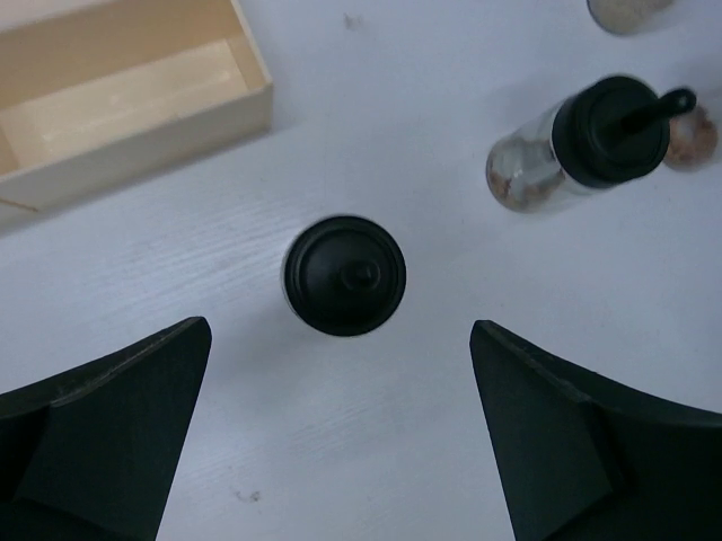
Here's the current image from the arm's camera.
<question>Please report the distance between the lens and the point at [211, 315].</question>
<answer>30.7 cm</answer>
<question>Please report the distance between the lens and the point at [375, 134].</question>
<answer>33.1 cm</answer>
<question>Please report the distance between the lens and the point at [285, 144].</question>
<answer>31.9 cm</answer>
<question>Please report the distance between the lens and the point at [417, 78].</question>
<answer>33.8 cm</answer>
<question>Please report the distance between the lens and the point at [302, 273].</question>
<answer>21.0 cm</answer>
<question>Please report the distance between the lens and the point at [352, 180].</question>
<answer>32.7 cm</answer>
